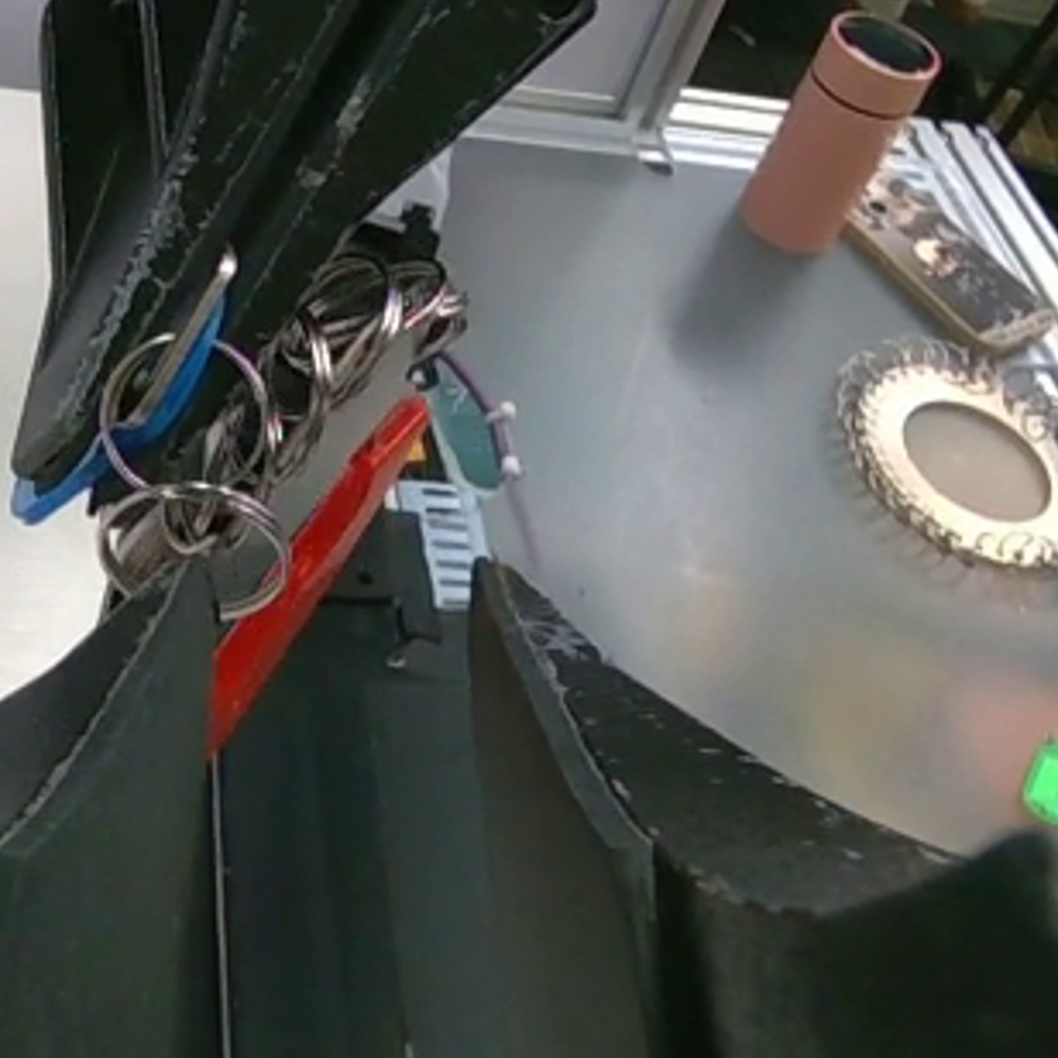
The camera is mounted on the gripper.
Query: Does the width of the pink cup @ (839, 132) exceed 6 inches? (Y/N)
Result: N
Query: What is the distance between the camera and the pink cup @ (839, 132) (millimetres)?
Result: ~777 millimetres
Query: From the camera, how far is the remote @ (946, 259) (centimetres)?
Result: ~84.6 centimetres
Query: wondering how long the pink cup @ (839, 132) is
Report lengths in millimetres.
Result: ~146 millimetres
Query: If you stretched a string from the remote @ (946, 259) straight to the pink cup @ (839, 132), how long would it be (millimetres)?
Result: ~133 millimetres
